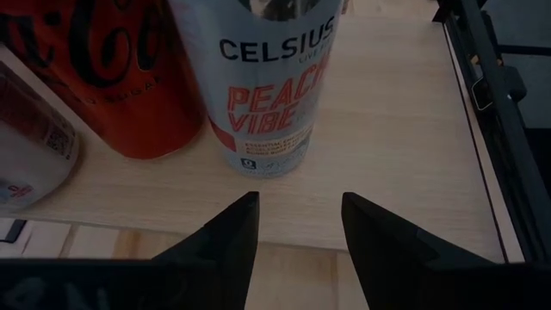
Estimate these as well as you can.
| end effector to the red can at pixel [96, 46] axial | 8 millimeters |
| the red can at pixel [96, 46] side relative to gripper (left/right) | Left |
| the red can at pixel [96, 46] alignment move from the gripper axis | 74 millimeters to the left, 59 millimeters up |
